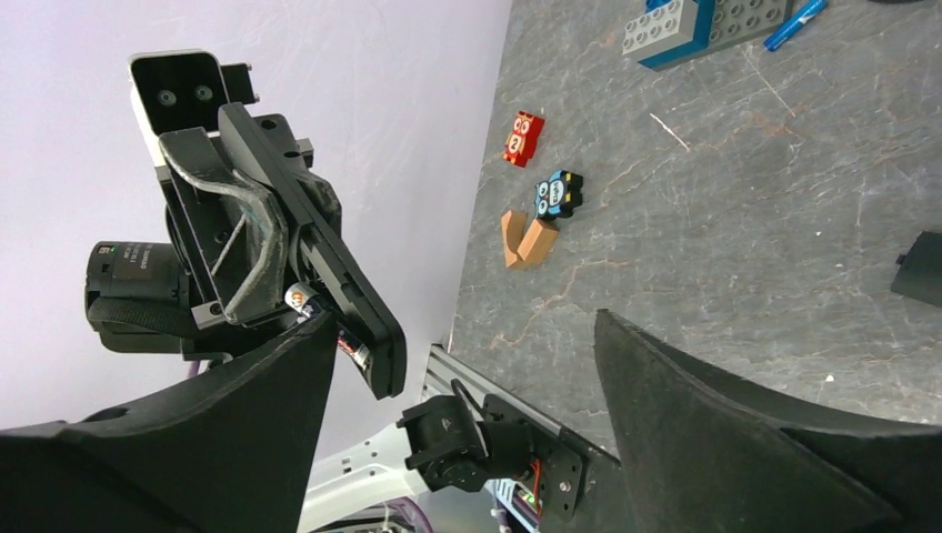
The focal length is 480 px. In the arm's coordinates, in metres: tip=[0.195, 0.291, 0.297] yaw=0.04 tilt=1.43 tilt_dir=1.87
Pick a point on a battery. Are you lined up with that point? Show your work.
Battery: at (302, 299)
Where the gripper would land, going straight down: (464, 323)
Gap right in the picture ≈ -0.040 m
Gap up in the picture ≈ 0.014 m
Picture right, in the arm's axes = (cos(yaw), sin(yaw)) = (cos(0.04), sin(0.04)) = (0.999, 0.040)
Picture up, in the arm's axes = (-sin(yaw), cos(yaw)) = (-0.040, 0.999)
Move = gap right × picture right + gap up × picture up = -0.040 × (0.999, 0.040) + 0.014 × (-0.040, 0.999) = (-0.041, 0.012) m
New position = tip + move = (0.195, 0.291) + (-0.041, 0.012) = (0.154, 0.303) m
Distance to move = √((-0.041)² + 0.012²) = 0.043 m
Lined up (within 0.02 m)? 0.043 ≥ 0.02, so no
